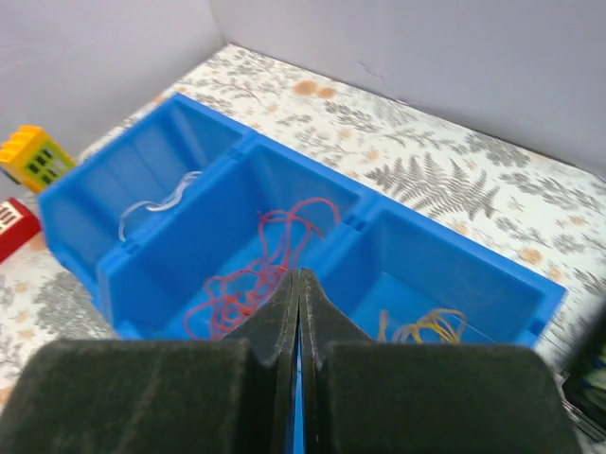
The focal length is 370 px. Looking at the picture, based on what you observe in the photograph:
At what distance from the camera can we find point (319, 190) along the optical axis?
14.28 inches

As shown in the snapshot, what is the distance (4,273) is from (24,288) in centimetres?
5.1

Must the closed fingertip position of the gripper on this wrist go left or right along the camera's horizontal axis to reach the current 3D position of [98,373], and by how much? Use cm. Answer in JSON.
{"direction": "left", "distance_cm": 1.7}

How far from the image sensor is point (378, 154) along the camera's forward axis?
19.56 inches

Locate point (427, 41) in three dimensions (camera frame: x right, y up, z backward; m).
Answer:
(0.150, 0.230, -0.445)

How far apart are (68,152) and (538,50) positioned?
0.717 m

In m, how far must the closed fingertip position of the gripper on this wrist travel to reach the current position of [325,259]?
0.145

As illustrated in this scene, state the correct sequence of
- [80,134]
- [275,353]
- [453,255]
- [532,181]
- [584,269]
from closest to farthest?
[275,353] < [453,255] < [584,269] < [532,181] < [80,134]

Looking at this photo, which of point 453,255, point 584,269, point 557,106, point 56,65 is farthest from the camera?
point 56,65

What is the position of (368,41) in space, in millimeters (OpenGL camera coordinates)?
(89, 259, -504)

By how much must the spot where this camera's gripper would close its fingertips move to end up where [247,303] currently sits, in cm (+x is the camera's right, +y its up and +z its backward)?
(-5.9, -5.9, -25.2)

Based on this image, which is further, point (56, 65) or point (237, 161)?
point (56, 65)

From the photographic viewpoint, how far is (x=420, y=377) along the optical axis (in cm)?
3.2

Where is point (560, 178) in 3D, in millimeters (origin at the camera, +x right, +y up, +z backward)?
(298, 61, -427)

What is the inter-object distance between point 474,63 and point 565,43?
0.303 feet

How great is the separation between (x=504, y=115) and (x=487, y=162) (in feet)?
0.194

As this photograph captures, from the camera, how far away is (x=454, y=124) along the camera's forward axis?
506mm

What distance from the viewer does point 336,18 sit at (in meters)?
0.511

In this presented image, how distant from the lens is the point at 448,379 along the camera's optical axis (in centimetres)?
3.2

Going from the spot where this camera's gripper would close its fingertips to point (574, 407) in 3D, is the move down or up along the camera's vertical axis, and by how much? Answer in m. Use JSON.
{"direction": "down", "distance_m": 0.112}

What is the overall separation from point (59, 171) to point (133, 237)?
10.95 inches

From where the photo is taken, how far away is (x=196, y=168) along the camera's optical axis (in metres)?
0.527

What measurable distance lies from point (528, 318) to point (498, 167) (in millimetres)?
261

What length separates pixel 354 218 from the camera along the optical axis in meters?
0.310

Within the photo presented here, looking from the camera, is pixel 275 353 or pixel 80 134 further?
pixel 80 134

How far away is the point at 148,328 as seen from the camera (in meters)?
0.389

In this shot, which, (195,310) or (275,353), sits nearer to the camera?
(275,353)
